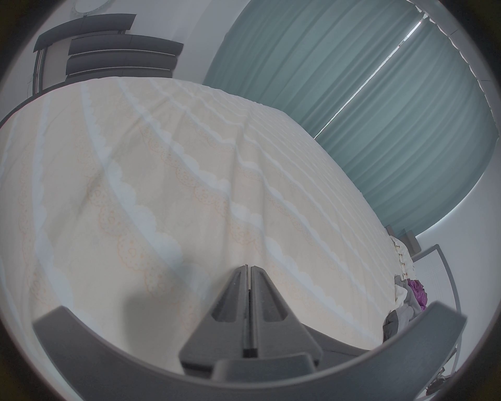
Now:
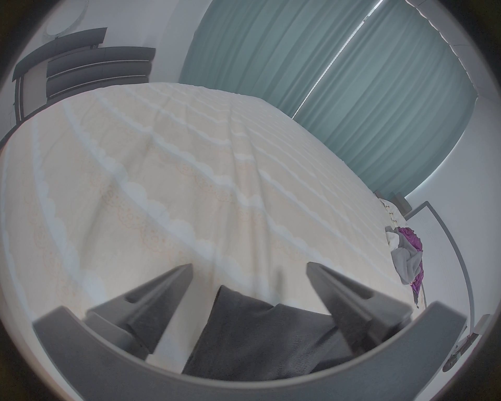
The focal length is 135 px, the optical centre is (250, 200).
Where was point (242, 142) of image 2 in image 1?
[249, 181]
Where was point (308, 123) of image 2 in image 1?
[329, 145]
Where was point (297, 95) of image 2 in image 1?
[322, 113]
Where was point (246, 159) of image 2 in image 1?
[249, 219]
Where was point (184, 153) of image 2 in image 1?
[141, 210]
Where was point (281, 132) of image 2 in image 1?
[303, 158]
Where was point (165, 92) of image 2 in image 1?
[166, 91]
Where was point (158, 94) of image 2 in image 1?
[155, 93]
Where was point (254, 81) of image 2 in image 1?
[279, 92]
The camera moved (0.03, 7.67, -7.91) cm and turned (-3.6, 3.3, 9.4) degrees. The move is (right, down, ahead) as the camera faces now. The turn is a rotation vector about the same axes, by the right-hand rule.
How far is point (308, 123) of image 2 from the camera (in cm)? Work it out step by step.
Match in image 1: (329, 145)
Lens distortion: too large to triangulate
Depth by eye ≈ 119.4 cm
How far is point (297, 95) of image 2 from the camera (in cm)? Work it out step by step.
Match in image 1: (322, 113)
Lens distortion: too large to triangulate
Depth by eye ≈ 108.1 cm
